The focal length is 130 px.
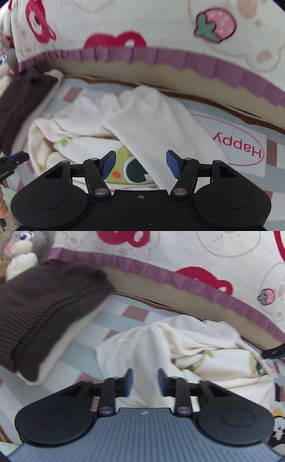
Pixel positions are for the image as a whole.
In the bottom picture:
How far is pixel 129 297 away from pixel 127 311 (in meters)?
0.083

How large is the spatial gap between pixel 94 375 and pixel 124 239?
38.3cm

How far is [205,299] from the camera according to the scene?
0.366 meters

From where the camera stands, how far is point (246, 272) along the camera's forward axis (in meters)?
0.259

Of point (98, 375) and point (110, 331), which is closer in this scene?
point (98, 375)

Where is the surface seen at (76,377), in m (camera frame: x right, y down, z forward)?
(-0.127, 0.063, 0.221)

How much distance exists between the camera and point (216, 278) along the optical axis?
1.025ft

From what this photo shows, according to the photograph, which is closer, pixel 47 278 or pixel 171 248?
pixel 47 278

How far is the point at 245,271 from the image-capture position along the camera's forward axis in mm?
259

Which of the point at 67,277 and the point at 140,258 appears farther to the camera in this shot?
the point at 140,258

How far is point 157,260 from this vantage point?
333 millimetres

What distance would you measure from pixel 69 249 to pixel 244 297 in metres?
0.590

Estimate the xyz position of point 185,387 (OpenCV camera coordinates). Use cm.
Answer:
(2.9, 3.0, 8.7)

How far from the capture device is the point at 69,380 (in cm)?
21.4

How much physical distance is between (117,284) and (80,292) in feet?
0.669

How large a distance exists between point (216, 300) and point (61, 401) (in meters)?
0.434

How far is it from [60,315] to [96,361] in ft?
0.375

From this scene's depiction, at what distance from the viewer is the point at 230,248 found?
23.5 cm

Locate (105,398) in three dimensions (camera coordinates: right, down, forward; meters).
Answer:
(-0.023, 0.032, 0.072)

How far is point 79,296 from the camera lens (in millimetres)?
239

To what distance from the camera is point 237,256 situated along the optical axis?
242 mm
